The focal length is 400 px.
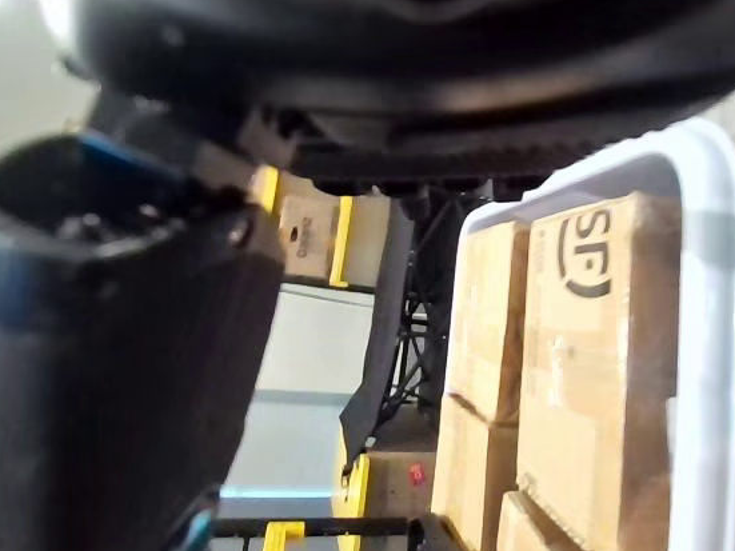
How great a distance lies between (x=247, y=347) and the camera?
0.068m

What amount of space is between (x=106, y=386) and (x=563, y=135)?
0.072 meters

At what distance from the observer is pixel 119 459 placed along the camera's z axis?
0.175ft

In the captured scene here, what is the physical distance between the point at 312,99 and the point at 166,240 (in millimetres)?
25

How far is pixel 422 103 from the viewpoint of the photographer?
0.054 m

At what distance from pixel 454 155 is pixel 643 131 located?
29 mm

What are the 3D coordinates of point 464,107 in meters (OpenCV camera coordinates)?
(0.014, -0.023, 0.055)

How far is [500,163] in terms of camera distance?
0.072 m

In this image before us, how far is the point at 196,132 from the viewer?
0.174 feet

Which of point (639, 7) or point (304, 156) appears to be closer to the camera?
point (639, 7)

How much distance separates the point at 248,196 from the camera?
6.1 cm

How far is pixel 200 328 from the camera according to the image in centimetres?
5.7

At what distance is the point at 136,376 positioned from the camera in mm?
51

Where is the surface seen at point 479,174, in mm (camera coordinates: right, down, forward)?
(22, -19, 76)

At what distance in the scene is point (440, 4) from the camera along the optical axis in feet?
0.145

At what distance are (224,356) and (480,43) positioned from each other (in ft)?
0.183

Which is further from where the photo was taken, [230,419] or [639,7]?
[230,419]

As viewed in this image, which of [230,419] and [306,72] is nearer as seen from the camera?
[306,72]

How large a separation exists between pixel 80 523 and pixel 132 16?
60mm

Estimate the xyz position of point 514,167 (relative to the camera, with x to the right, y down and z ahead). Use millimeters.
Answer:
(27, -20, 74)

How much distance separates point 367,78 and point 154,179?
29 millimetres
